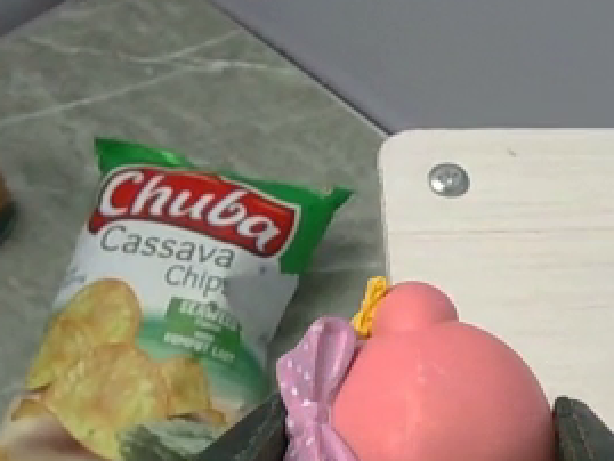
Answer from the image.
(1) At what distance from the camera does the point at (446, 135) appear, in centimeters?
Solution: 27.1 cm
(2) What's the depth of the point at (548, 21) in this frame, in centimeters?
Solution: 53.2 cm
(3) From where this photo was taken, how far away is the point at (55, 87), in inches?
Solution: 30.3 in
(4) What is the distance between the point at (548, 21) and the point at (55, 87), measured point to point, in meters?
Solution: 0.415 m
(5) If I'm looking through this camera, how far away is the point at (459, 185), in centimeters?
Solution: 26.0 cm
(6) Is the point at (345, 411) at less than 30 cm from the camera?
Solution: yes
